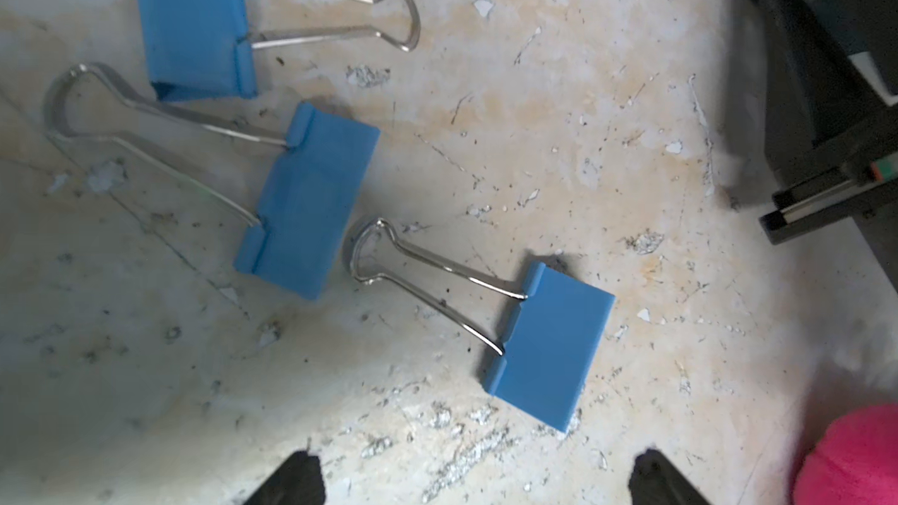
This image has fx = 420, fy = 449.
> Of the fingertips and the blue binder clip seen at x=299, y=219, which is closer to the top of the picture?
the blue binder clip seen at x=299, y=219
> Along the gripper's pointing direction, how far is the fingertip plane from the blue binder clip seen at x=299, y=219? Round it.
0.05 metres
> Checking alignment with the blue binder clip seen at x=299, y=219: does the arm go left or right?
left
